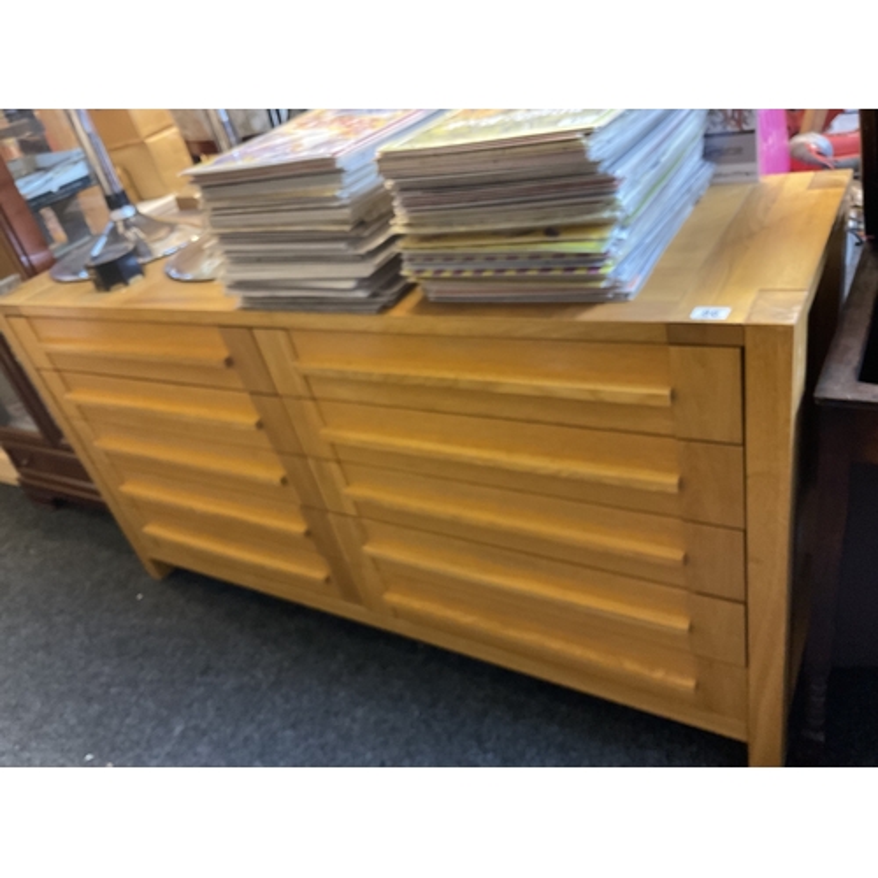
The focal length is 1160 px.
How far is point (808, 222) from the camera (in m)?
1.496
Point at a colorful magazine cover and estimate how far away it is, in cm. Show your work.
Location: (315, 139)
Endpoints: (188, 171), (434, 111)
Span in pixels = √((434 − 188)² + (171 − 111)²) = 253 px
Actual span ≈ 34.7 cm
Depth = focal length × actual span / span in pixels = 1160 × 34.7 / 253 = 159.1 cm
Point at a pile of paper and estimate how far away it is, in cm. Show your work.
Location: (543, 201)
Endpoints: (395, 218), (708, 179)
Span in pixels = √((708 − 395)² + (218 − 179)²) = 315 px
Actual span ≈ 38.8 cm
Depth = focal length × actual span / span in pixels = 1160 × 38.8 / 315 = 142.9 cm
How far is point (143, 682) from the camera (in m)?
2.188
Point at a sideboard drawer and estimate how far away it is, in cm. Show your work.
Location: (532, 380)
Endpoints: (290, 366), (740, 397)
Span in pixels = √((740 − 290)² + (397 − 366)²) = 451 px
Actual span ≈ 58.3 cm
Depth = focal length × actual span / span in pixels = 1160 × 58.3 / 451 = 150.0 cm
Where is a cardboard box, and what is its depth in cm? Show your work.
Location: (130, 125)
Endpoints: (95, 127), (172, 122)
Span in pixels = √((172 − 95)² + (127 − 122)²) = 77 px
Actual span ≈ 15.7 cm
Depth = focal length × actual span / span in pixels = 1160 × 15.7 / 77 = 236.5 cm
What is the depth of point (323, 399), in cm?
172.7
